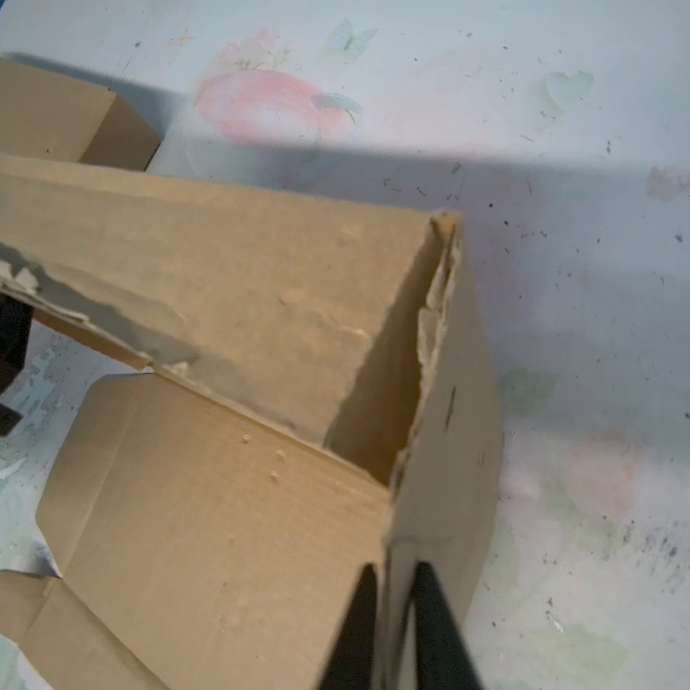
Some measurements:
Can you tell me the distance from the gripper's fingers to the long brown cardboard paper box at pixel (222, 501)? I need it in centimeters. 21.6
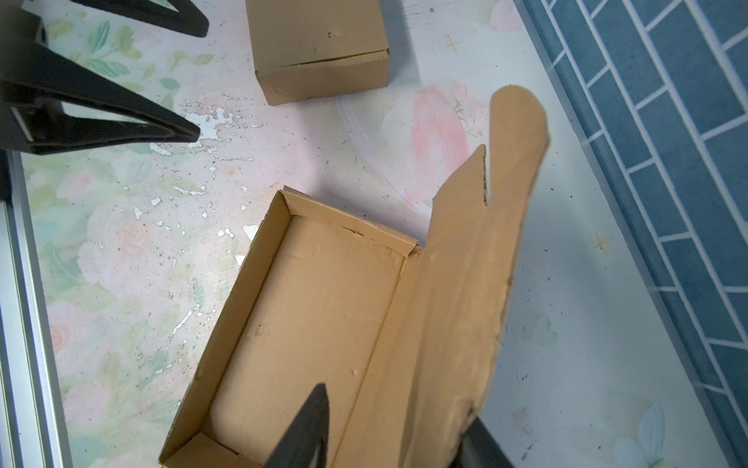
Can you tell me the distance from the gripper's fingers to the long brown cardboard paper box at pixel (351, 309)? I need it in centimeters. 23.2
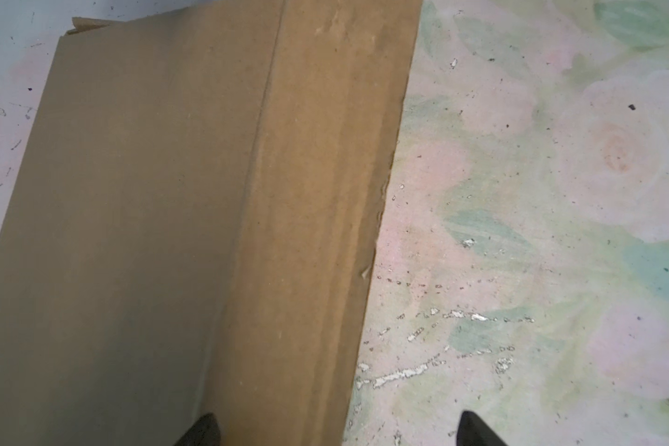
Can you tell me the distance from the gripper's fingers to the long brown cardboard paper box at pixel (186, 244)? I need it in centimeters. 8.2
